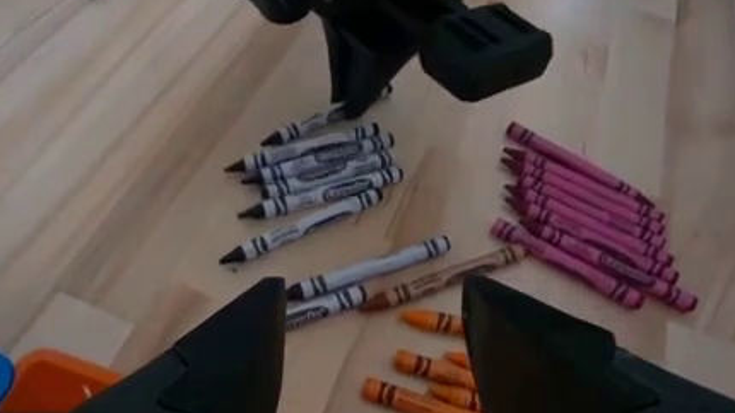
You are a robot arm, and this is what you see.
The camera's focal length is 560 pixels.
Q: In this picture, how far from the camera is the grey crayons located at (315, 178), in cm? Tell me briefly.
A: Maybe 30.2 centimeters.
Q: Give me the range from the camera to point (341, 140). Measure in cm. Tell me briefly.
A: Around 31.8 centimeters.
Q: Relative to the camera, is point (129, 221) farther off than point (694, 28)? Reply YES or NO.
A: NO
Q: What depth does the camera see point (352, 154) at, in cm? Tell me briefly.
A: Approximately 31.4 centimeters.
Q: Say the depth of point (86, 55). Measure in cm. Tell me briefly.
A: 34.4 centimeters, roughly.
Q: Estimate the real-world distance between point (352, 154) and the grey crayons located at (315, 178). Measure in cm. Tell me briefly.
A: 2.7 centimeters
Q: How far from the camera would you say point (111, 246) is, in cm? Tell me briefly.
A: Point (111, 246) sits about 26.7 centimeters away.
